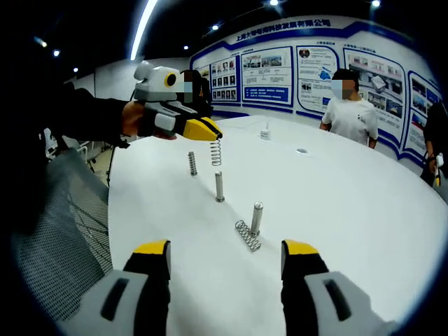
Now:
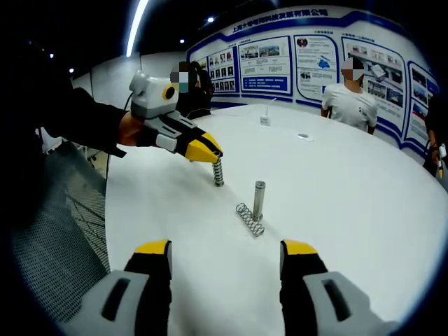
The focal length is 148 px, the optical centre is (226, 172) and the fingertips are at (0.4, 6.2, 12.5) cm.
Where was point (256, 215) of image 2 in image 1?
[254, 231]
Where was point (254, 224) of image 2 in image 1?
[251, 240]
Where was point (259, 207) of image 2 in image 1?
[256, 225]
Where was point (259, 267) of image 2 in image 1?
[255, 280]
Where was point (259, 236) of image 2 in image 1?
[256, 251]
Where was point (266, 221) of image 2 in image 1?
[263, 237]
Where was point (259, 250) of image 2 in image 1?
[255, 264]
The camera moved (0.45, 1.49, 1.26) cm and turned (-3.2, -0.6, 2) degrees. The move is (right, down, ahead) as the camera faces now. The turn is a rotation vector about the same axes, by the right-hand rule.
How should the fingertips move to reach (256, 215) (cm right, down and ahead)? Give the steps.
Same point in image 1: (254, 231)
Lens distortion: small
With the camera's turn undone = (254, 231) rotated by (3.2, 0.6, -2) degrees = (257, 221)
Disparity in y = 221 − 215 = 6 px, too small to triangulate
Depth ≈ 18.5 cm
Right of the camera ≈ 3.9 cm
Down from the camera ≈ 5.5 cm
Offset = (right, down, depth) − fingertips = (3.9, 5.5, 18.5) − (0.4, 6.2, 12.5) = (3.5, -0.7, 6.0) cm
Between the fingers? no
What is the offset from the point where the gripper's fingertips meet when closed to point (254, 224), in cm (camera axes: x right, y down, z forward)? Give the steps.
Same point in image 1: (251, 240)
Lens distortion: small
With the camera's turn undone = (251, 240) rotated by (3.2, 0.6, -2) degrees = (254, 229)
Disparity in y = 229 − 224 = 5 px, too small to triangulate
Depth ≈ 17.9 cm
Right of the camera ≈ 3.5 cm
Down from the camera ≈ 6.5 cm
Offset = (right, down, depth) − fingertips = (3.5, 6.5, 17.9) − (0.4, 6.2, 12.5) = (3.1, 0.3, 5.4) cm
Between the fingers? no
